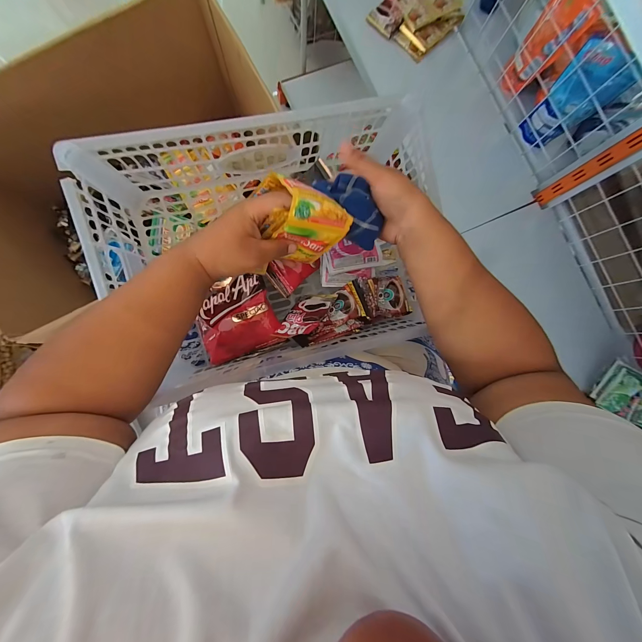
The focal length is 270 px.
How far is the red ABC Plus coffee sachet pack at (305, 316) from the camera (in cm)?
44.5
